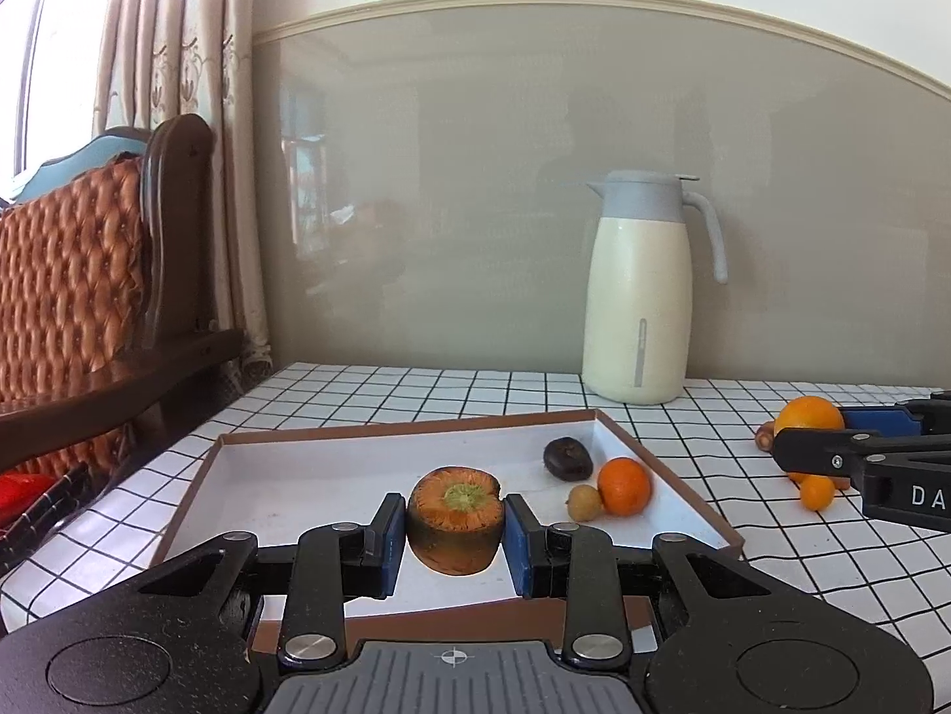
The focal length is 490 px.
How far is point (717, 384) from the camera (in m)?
0.617
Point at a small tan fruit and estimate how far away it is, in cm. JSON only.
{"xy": [584, 502], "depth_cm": 33.3}
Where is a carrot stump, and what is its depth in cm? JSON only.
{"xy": [453, 528], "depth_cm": 13.6}
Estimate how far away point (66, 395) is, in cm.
38.1
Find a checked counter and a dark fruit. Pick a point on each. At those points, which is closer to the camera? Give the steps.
Checked counter: pixel (390, 388), depth ≈ 62.7 cm
Dark fruit: pixel (568, 458), depth ≈ 39.0 cm
Comparison: 39.0 < 62.7
Answer: dark fruit
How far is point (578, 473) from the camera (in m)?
0.390
